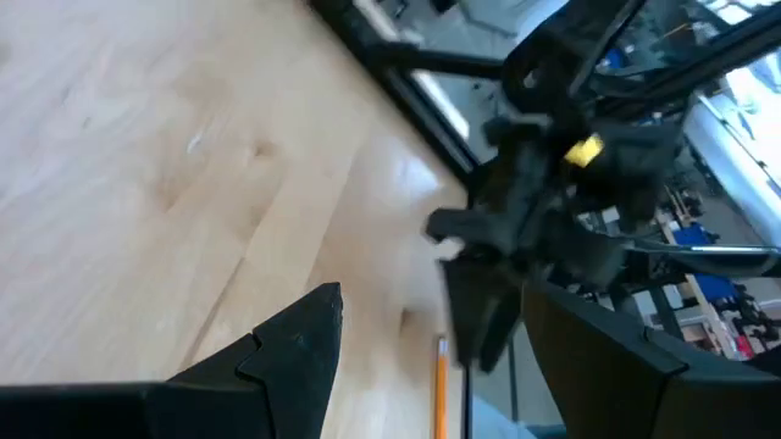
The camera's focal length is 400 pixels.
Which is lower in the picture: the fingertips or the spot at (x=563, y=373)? The spot at (x=563, y=373)
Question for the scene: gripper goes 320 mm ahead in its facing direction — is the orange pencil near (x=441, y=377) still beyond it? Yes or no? No
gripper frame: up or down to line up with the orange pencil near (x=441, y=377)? down
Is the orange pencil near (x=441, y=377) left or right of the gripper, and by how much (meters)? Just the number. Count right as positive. 0.030
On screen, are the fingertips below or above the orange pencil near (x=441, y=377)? Above
